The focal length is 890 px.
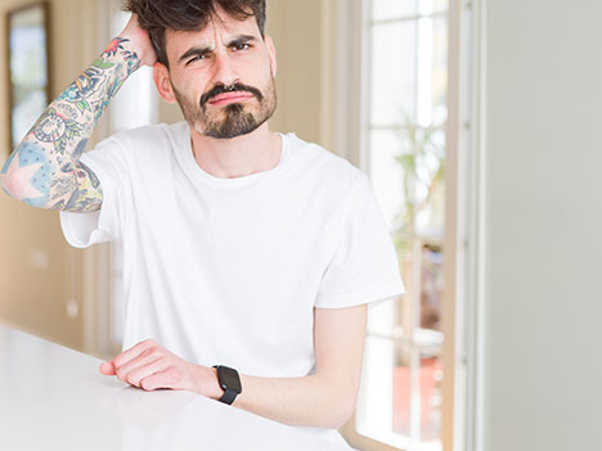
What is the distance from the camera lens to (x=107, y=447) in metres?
0.91

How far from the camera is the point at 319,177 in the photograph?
164cm

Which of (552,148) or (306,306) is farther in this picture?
(552,148)

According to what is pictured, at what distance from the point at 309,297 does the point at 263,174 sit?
9.5 inches

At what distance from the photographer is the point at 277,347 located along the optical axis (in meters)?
1.59

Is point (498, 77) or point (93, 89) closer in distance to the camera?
point (93, 89)

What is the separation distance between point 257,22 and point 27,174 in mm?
497

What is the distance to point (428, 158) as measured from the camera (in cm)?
334

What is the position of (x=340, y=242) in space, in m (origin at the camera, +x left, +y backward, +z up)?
(-0.07, -1.60, -0.03)

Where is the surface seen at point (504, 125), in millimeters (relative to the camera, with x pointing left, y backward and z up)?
(-613, -2719, 302)

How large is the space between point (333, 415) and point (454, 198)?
1.53 meters

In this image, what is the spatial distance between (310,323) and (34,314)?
455cm

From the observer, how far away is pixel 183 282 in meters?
1.61

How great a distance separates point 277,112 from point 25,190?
88.9 inches

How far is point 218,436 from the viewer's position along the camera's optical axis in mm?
959

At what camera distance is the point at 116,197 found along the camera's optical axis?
165cm

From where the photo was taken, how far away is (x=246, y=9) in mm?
1598

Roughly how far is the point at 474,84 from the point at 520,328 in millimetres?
760

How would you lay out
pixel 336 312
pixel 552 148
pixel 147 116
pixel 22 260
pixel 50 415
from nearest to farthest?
pixel 50 415, pixel 336 312, pixel 552 148, pixel 147 116, pixel 22 260

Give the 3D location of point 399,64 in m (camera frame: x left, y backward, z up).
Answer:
(-0.37, -3.40, 0.61)

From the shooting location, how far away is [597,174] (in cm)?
245

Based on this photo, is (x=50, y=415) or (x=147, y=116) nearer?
(x=50, y=415)

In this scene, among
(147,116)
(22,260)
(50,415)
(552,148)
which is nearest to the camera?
(50,415)
